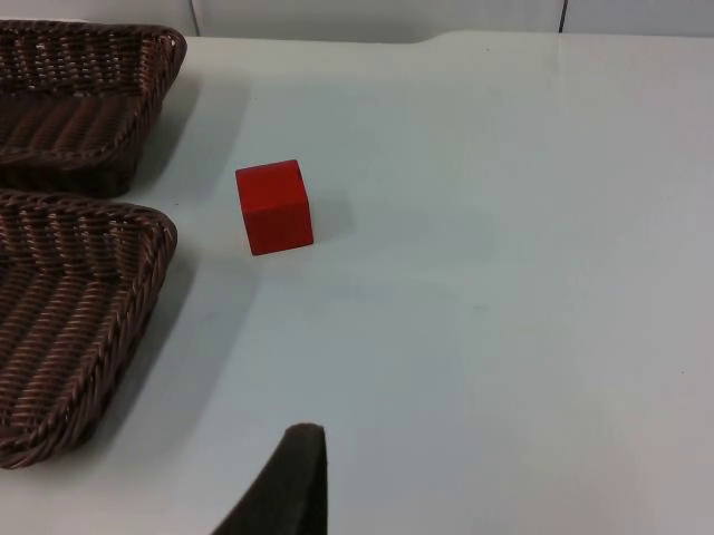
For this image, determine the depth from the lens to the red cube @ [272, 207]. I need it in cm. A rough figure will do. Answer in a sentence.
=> The red cube @ [272, 207] appears at a camera distance of 50 cm.
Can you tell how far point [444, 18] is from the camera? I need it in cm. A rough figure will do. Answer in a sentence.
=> Looking through the camera, point [444, 18] is about 72 cm away.
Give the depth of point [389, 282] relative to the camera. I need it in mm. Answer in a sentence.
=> Point [389, 282] is at a depth of 504 mm.
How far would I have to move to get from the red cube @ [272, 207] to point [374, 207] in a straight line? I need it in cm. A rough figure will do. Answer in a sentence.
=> The distance of the red cube @ [272, 207] from point [374, 207] is about 10 cm.
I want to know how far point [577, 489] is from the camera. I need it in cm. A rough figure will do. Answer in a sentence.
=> Looking through the camera, point [577, 489] is about 39 cm away.
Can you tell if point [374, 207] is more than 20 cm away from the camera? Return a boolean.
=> True
